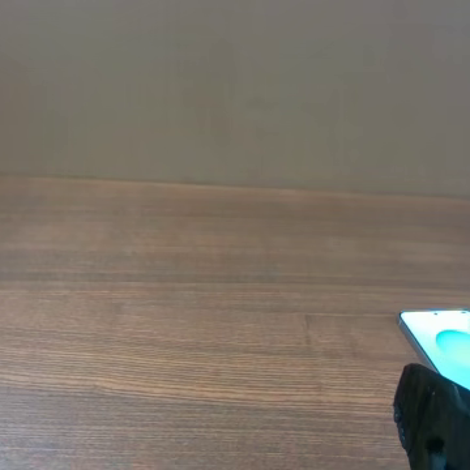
Prompt: How far must the jaws travel forward to reach the level of the phone at <452, 340> (centimeters)?
Response: 20.3 cm

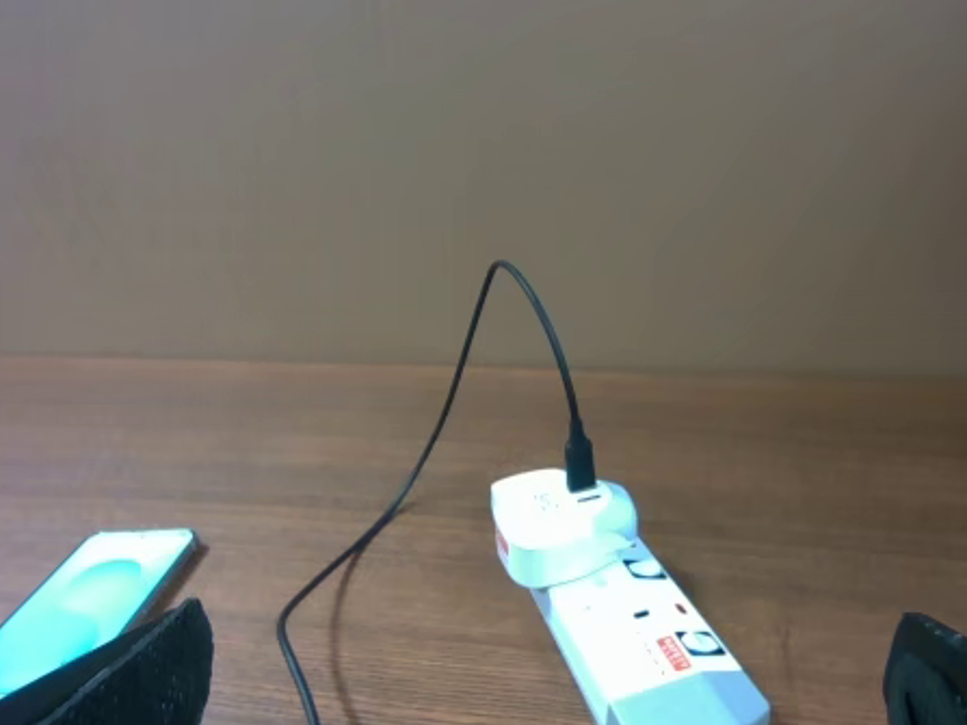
Prompt: How far must the jaws travel forward to reach the level of the phone at <91, 598> (centimeters)?
Response: 21.7 cm

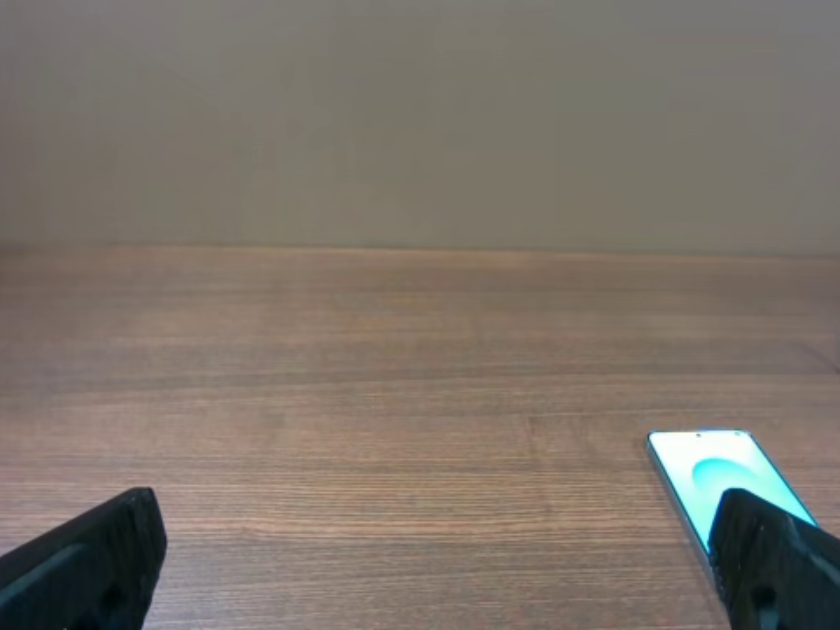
Prompt: How far must the jaws travel forward to reach the level of the phone at <709, 461> (centimeters)?
Response: 20.1 cm

